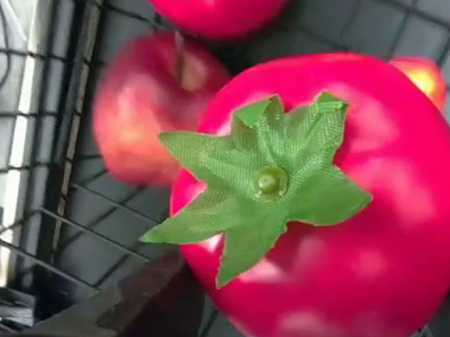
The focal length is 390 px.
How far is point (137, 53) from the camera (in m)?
0.161
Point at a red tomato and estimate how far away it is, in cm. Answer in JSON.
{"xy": [327, 205], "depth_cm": 6.4}
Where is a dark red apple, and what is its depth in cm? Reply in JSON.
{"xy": [146, 107], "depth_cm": 15.7}
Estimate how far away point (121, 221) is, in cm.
25.7
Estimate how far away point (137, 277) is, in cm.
7.8
